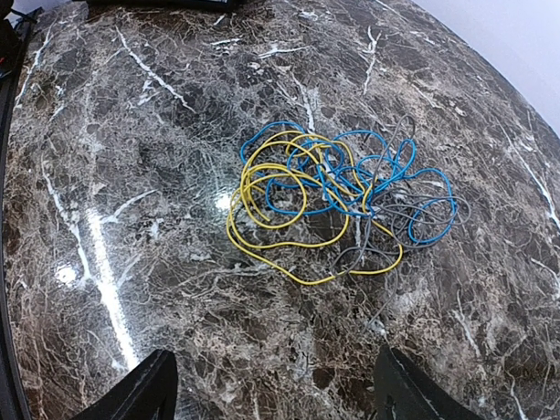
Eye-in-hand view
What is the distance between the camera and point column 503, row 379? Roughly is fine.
The camera is 19 cm from point column 503, row 379.
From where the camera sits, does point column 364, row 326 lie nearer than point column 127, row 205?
Yes.
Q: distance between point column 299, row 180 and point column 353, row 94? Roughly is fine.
They're about 15 cm apart.
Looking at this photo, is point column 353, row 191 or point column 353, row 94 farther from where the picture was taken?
The more distant is point column 353, row 94.
